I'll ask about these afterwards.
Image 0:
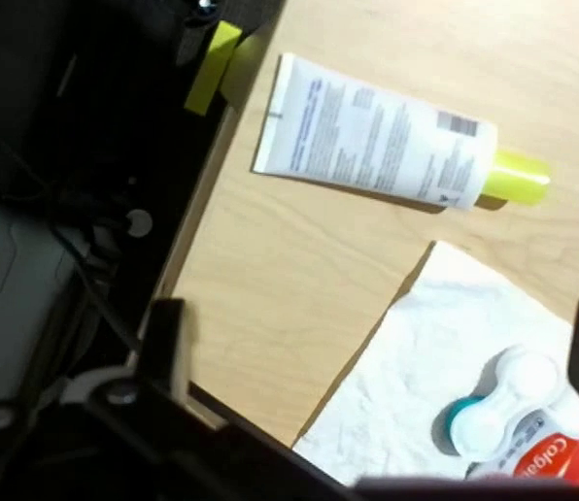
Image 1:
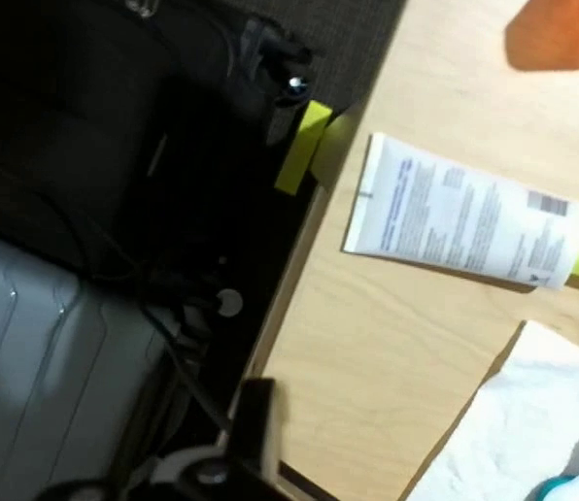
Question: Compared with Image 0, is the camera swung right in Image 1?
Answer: No.

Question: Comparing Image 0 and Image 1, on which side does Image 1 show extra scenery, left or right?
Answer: Left.

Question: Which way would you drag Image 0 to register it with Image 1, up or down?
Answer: Down.

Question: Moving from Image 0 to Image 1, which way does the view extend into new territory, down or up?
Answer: Up.

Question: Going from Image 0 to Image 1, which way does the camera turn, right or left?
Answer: Left.

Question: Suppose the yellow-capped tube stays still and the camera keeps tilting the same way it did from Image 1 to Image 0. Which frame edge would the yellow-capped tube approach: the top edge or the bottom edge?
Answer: The top edge.

